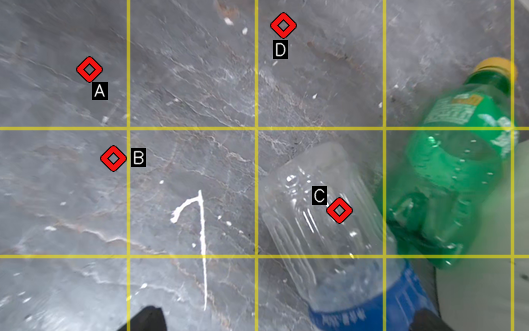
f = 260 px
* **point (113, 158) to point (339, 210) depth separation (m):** 0.053
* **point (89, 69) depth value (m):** 0.187
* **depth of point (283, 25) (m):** 0.213
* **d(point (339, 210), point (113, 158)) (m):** 0.146
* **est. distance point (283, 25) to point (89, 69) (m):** 0.143
